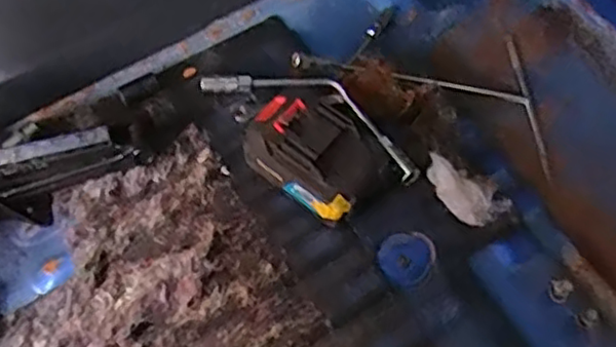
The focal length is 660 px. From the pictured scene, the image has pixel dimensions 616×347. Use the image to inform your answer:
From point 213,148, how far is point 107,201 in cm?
10.8

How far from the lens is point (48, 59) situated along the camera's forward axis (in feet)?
1.985

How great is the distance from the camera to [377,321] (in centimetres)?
55.8

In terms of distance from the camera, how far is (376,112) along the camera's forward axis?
0.641 meters

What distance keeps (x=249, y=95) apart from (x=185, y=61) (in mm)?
81

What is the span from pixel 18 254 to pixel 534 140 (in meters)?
0.533

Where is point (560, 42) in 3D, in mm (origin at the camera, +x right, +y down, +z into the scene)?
(298, -155, 784)

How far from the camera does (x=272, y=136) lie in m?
0.553

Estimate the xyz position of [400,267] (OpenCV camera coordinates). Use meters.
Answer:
(0.082, 0.082, 0.581)

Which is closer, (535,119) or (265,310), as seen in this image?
(265,310)

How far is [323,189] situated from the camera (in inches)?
21.79

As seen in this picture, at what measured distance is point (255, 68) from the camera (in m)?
0.701

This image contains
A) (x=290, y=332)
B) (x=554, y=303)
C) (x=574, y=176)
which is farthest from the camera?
(x=574, y=176)

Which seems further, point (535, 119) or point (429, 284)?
point (535, 119)

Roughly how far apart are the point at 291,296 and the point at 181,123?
19.7 cm

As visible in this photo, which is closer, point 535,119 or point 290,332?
point 290,332

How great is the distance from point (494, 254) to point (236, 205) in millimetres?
242

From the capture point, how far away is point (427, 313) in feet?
1.845

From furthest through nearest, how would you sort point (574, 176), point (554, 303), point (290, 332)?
point (574, 176), point (554, 303), point (290, 332)

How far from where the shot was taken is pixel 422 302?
1.863ft

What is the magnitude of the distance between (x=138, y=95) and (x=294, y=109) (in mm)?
176

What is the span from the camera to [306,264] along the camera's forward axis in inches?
22.73

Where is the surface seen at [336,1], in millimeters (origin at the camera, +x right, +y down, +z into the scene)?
(31, -191, 735)
